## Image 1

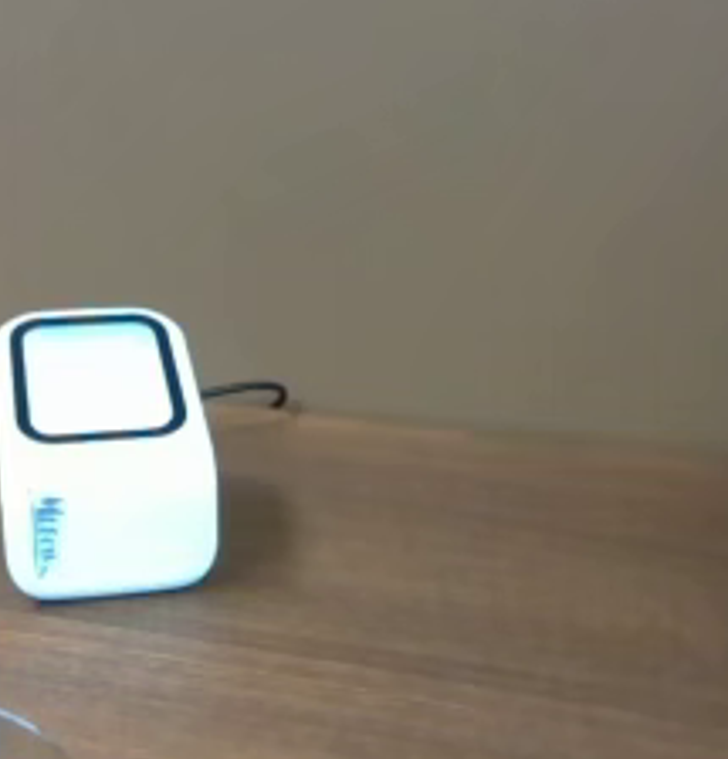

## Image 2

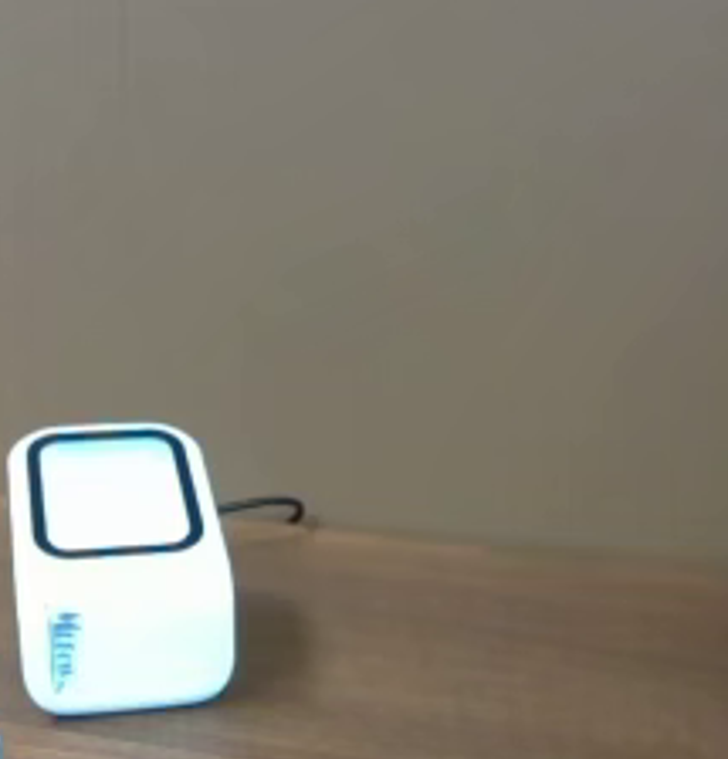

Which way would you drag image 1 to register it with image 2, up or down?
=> Down
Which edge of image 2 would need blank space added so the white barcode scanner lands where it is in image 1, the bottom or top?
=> Bottom
